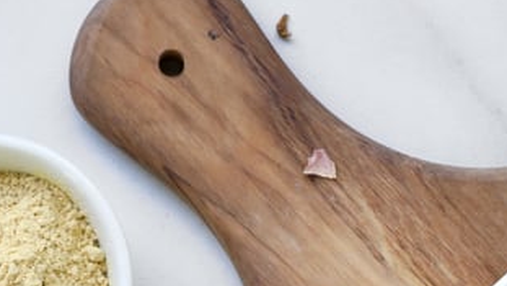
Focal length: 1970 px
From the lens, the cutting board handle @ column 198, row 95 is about 62.3 centimeters away.
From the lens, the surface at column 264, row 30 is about 64.3 centimeters away.
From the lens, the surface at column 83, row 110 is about 62.7 centimeters away.
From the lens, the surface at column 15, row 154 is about 60.2 centimeters away.
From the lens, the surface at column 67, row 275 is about 60.2 centimeters away.
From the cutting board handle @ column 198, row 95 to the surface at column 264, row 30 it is 3.8 centimeters.
